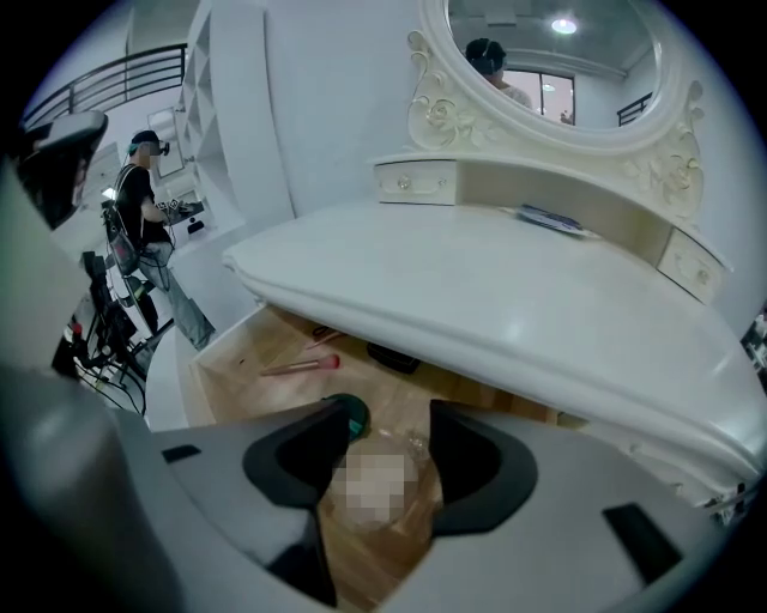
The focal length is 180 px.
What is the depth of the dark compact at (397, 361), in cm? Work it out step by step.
True size ≈ 6.5 cm
Endpoints: (367, 350), (416, 369)
Apparent size = sqrt((416 - 367)^2 + (369 - 350)^2) = 53 px
Distance = focal length * true size / apparent size = 180 * 6.5 / 53 = 22.1 cm
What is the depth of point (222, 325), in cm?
65.5
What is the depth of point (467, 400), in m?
0.175
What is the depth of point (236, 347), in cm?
18.5
